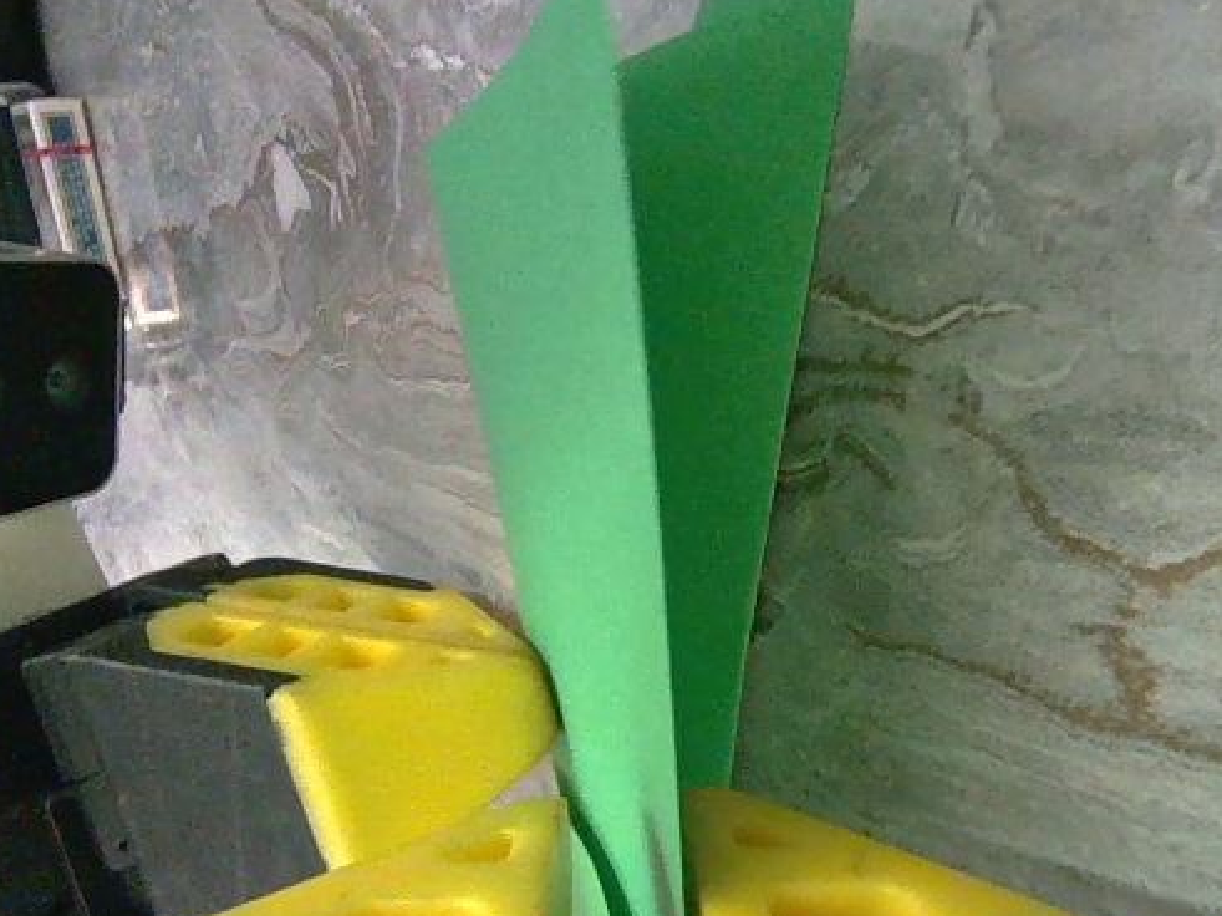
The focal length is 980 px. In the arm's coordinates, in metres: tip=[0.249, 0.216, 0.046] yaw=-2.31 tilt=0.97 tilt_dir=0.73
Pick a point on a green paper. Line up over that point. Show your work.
Green paper: at (735, 98)
Going straight down, the gripper lands at: (855, 722)
Offset right in the picture ≈ -0.011 m
Offset up in the picture ≈ 0.067 m
Picture right, in the arm's axes = (cos(yaw), sin(yaw)) = (cos(-2.31), sin(-2.31)) = (-0.674, -0.739)
Picture up, in the arm's axes = (-sin(yaw), cos(yaw)) = (0.739, -0.674)
Move = offset right · picture right + offset up · picture up = -0.011 · (-0.674, -0.739) + 0.067 · (0.739, -0.674) = (0.057, -0.037) m
Target = tip + move = (0.249, 0.216) + (0.057, -0.037) = (0.306, 0.179) m
Length of the move = √(0.057² + (-0.037)²) = 0.068 m
Already lined up (within 0.02 m)? 0.068 ≥ 0.02, so no
